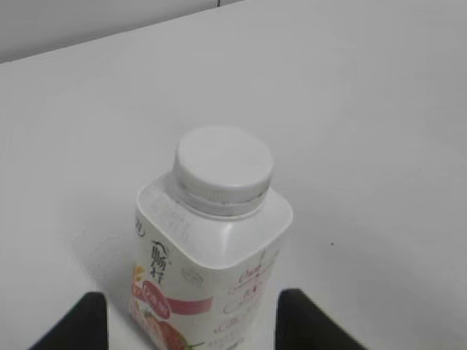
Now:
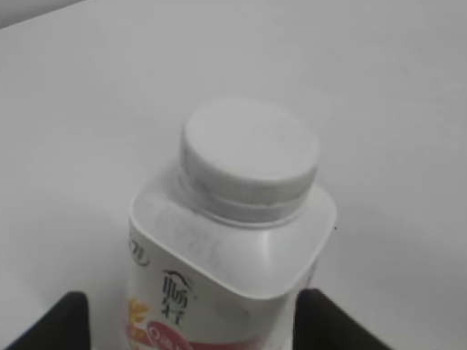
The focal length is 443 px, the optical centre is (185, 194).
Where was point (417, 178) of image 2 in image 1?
[415, 227]
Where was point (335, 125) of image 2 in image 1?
[347, 168]
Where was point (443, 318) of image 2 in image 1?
out of view
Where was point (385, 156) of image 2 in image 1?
[389, 203]
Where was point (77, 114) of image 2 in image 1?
[118, 130]
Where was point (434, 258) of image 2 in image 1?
[409, 300]
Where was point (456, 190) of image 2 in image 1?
[452, 243]
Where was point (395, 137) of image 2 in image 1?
[405, 187]
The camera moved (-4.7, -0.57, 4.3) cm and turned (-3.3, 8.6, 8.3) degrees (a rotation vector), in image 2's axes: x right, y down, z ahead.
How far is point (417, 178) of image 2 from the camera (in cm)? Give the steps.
Same point in image 1: (415, 227)
Lens distortion: small
With the camera's turn undone = (415, 227) rotated by (3.3, -8.6, -8.3) degrees = (337, 173)
Disparity in x = 337 - 417 = -80 px
Pixels from centre = 337 - 185 = 152 px
Depth = (focal length · move right - pixels from centre · move ahead) / disparity = (443 · (-4.7) - 152 · 4.3) / (-80) = (-2082.1 - 653.6) / (-80) = -2735.7 / (-80) = 34.2 cm
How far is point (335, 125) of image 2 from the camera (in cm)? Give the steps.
Same point in image 1: (347, 168)
Lens distortion: small
With the camera's turn undone = (347, 168) rotated by (3.3, -8.6, -8.3) degrees = (269, 126)
Disparity in x = 269 - 335 = -66 px
Pixels from centre = 269 - 185 = 84 px
Depth = (focal length · move right - pixels from centre · move ahead) / disparity = (443 · (-4.7) - 84 · 4.3) / (-66) = (-2082.1 - 361.2) / (-66) = -2443.3 / (-66) = 37.0 cm
